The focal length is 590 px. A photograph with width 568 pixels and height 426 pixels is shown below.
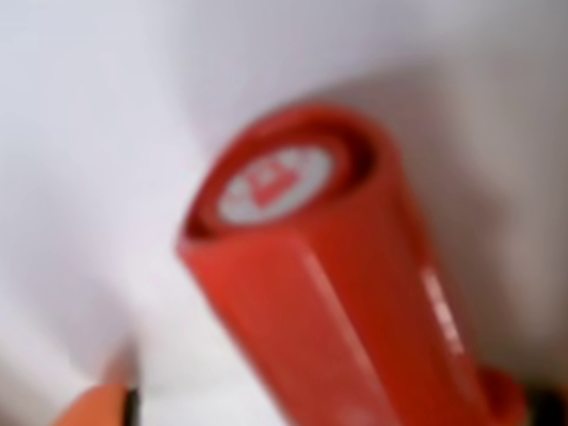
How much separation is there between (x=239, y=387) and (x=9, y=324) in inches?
1.12

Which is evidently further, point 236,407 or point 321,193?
point 236,407

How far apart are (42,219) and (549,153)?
1.84 inches

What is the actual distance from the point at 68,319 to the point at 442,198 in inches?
1.62

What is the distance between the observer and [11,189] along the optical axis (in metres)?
0.054

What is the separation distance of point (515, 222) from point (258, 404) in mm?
37

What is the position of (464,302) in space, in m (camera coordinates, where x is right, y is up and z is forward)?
(0.019, -0.009, 0.064)

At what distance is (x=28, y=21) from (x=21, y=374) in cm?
4.3

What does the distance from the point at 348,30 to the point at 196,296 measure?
31 mm

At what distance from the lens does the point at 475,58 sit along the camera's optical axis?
5.0 cm

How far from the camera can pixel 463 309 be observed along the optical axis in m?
0.065

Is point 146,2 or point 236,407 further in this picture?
point 236,407

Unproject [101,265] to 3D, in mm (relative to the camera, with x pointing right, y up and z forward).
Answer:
(-19, -5, 59)

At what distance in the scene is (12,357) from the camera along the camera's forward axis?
0.216 feet

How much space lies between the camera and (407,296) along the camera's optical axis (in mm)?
50

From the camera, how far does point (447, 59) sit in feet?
0.165

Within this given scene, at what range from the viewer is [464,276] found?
0.062 meters

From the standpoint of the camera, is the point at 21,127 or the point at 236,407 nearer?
the point at 21,127

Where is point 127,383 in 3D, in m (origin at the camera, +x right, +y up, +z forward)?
(-0.019, -0.021, 0.068)

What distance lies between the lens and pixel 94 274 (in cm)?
6.0

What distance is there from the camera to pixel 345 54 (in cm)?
4.9
